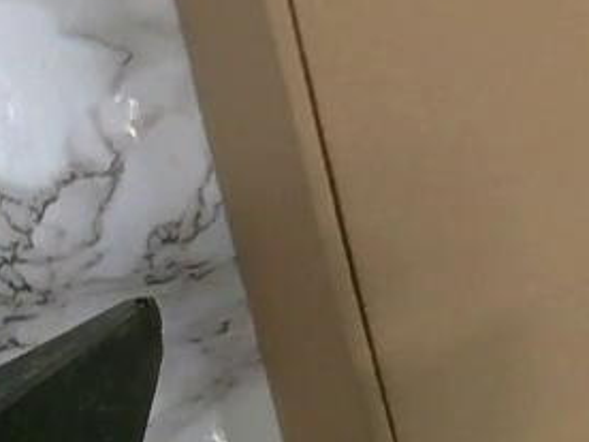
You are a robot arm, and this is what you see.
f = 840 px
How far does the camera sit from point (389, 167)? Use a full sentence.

In camera coordinates, point (389, 167) has a depth of 181 millimeters.

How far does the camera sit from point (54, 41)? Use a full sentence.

In camera coordinates, point (54, 41) has a depth of 219 millimeters.

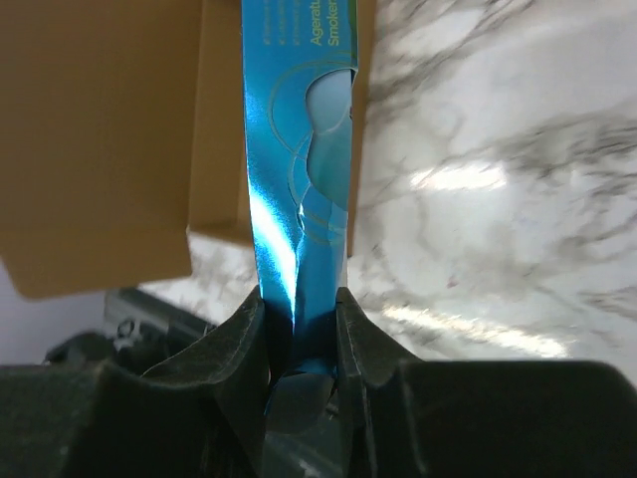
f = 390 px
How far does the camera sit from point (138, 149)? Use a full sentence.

In camera coordinates, point (138, 149) has a depth of 364 millimeters.

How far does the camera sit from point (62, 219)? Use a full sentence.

In camera coordinates, point (62, 219) has a depth of 321 millimeters.

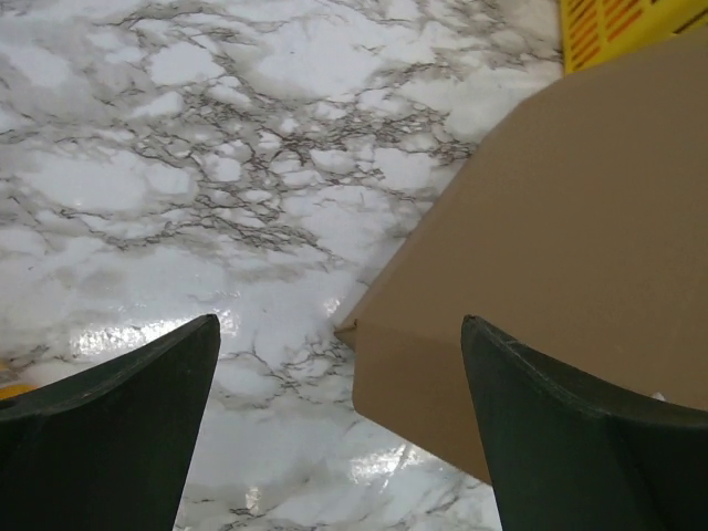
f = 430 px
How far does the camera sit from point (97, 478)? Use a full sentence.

In camera coordinates, point (97, 478) has a depth of 81 millimeters.

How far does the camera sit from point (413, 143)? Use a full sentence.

In camera coordinates, point (413, 143) has a depth of 410 millimeters.

